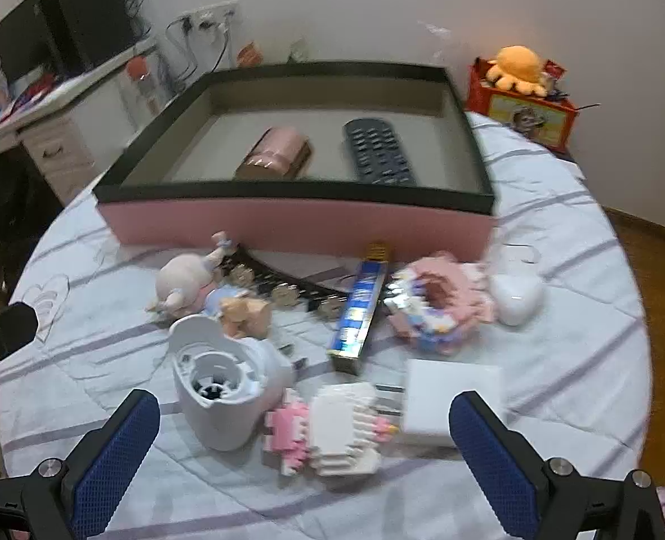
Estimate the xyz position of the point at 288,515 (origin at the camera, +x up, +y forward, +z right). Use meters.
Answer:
(-0.112, 0.130, -0.018)

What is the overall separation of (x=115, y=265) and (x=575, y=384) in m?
0.333

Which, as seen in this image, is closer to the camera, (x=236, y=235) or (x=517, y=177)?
(x=236, y=235)

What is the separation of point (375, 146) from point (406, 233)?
0.107m

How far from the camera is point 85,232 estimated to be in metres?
0.267

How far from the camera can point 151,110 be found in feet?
3.219

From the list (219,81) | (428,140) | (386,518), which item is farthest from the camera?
(219,81)

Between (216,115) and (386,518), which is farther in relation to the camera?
(216,115)

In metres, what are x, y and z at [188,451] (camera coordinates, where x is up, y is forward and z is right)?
(-0.093, 0.150, -0.073)

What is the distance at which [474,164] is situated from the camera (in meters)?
0.221

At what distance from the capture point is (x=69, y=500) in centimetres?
4.6

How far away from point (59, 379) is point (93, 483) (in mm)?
175

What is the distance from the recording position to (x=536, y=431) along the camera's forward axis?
147mm

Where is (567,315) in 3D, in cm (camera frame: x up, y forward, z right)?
(-2.6, 19.0, 15.6)

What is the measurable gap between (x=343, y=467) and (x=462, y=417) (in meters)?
0.062

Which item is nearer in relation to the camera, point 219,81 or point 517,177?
point 517,177

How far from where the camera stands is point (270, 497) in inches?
5.35

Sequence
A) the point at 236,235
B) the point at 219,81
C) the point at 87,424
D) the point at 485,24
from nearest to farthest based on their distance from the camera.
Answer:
1. the point at 87,424
2. the point at 236,235
3. the point at 219,81
4. the point at 485,24

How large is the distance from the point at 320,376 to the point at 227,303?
62 mm

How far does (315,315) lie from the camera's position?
0.204 meters

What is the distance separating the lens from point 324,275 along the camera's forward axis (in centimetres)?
22.2

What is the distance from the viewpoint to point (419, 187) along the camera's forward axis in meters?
0.184

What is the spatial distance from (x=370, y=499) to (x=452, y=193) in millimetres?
161
